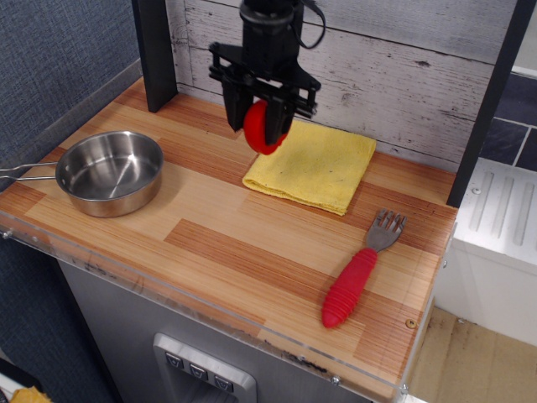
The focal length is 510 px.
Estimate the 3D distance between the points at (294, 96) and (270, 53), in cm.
4.3
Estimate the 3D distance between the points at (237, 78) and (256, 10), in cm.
6.9
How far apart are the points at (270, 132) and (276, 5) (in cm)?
10.6
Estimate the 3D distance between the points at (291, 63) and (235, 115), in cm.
6.6
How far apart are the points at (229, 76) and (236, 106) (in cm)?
2.6
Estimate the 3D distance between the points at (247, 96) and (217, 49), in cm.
4.8
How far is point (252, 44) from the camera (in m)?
0.386
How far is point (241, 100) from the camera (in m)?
0.439
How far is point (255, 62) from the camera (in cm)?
39.5
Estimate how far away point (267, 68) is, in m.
0.392
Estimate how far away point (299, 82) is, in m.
0.393
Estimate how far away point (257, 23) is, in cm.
36.2
